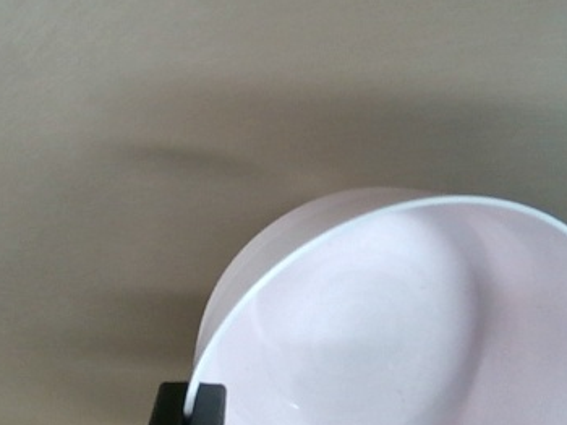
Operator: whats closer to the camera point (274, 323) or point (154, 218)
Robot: point (274, 323)
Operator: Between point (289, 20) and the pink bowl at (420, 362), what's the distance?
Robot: around 0.128 m
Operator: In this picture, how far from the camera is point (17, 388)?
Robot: around 0.246 m
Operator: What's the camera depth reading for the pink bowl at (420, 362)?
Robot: around 0.210 m
